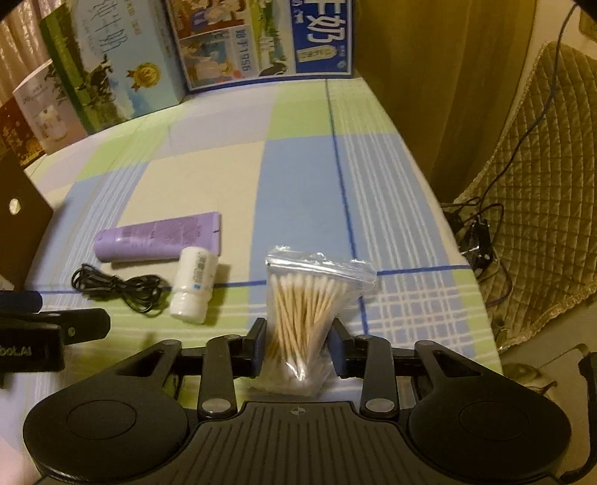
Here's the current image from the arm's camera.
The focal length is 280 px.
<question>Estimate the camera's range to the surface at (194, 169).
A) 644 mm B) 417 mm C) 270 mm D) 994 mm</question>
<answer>C</answer>
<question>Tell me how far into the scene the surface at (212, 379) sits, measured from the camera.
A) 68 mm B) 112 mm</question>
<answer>A</answer>
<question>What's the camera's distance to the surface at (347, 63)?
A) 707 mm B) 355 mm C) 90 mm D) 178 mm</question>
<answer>B</answer>
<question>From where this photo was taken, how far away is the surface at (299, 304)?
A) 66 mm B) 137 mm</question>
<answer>B</answer>
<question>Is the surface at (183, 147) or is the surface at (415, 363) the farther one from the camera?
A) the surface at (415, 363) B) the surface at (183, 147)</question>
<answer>B</answer>
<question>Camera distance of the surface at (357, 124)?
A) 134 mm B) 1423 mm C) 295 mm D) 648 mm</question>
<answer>C</answer>
